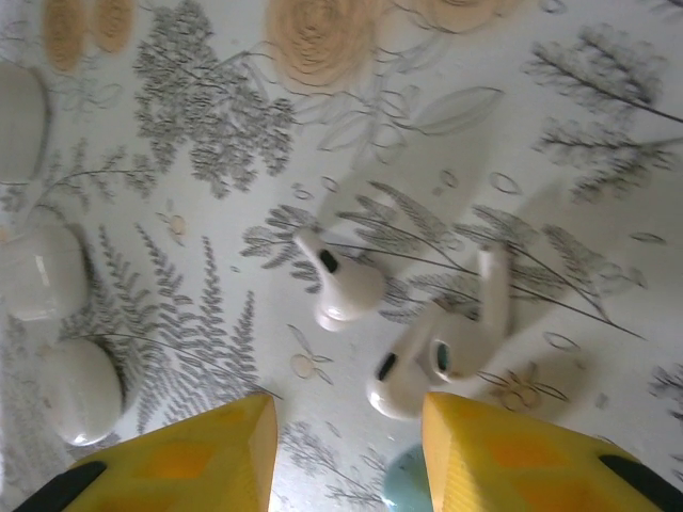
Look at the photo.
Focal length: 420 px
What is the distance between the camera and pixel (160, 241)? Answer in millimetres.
166 mm

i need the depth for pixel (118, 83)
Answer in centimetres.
17.0 cm

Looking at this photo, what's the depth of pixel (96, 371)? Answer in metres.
0.188 m

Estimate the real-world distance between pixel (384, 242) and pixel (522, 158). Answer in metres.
0.039 m

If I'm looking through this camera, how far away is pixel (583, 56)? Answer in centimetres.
8.3 cm

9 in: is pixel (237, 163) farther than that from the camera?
no

